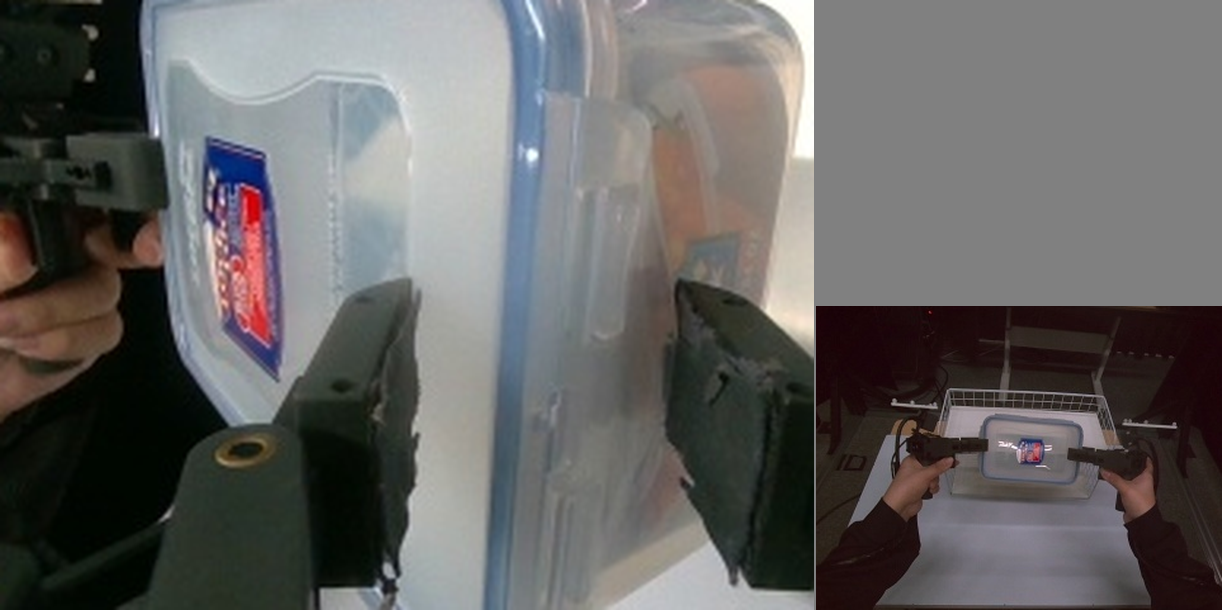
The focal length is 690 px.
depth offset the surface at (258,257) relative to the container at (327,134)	4.9 centimeters.
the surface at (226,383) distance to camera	24.9 centimeters.
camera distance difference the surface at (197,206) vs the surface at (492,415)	15.0 centimeters.
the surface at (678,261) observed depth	11.3 centimeters.
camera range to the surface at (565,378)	9.1 centimeters.
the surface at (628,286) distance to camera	9.4 centimeters.
